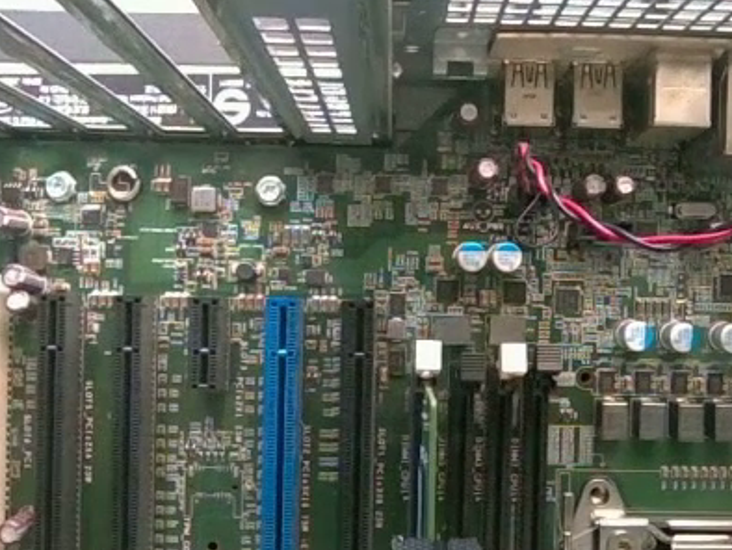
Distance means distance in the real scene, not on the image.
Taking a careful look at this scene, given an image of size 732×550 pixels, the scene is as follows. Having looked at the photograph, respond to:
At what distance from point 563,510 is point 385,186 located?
0.10 m

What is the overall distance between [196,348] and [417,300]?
0.06m

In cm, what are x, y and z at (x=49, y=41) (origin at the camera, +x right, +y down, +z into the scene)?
(-5.6, -4.1, 13.3)

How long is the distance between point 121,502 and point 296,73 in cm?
13.1

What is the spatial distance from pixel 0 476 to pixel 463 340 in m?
0.13

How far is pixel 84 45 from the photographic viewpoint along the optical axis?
13.3 cm

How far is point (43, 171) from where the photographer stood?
0.688 ft

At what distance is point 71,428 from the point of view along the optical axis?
0.20 m

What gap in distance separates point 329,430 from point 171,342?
0.05 metres

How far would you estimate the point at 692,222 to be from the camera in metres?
0.20

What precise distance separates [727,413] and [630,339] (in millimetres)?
35

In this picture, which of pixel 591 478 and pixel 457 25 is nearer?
pixel 457 25

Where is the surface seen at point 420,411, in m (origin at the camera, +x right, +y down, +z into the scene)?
(0.015, 0.038, 0.201)

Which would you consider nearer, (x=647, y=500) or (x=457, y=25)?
(x=457, y=25)

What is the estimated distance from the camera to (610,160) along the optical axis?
20.3cm

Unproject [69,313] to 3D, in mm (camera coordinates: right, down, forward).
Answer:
(-80, 10, 202)

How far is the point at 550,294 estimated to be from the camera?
0.20 m

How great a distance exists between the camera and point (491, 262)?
202 millimetres

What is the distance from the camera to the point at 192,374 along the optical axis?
0.655ft

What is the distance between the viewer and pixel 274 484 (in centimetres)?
19.7
